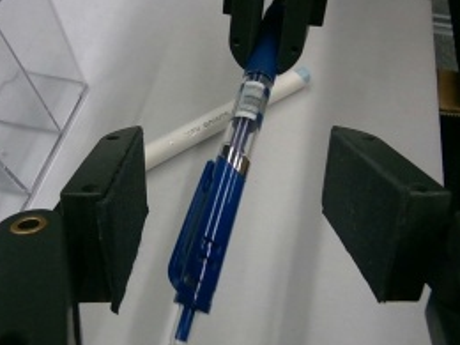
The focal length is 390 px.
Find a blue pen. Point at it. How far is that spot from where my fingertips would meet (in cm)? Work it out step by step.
Where the fingertips would meet: at (243, 180), depth: about 11.2 cm
Blue pen: at (199, 252), depth: about 10.3 cm
Ahead = object depth - fingertip depth = 10.3 - 11.2 = -0.9 cm
Right of the fingertips: about -1.2 cm
Down from the fingertips: about 1.9 cm
Total distance = sqrt(ahead^2 + right^2 + down^2) = sqrt((-0.9)^2 + (-1.2)^2 + 1.9^2) = 2.4 cm
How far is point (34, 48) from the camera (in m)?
0.186
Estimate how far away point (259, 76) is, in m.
0.139
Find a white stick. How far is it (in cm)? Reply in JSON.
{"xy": [202, 128], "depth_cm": 21.5}
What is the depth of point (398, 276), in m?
0.080
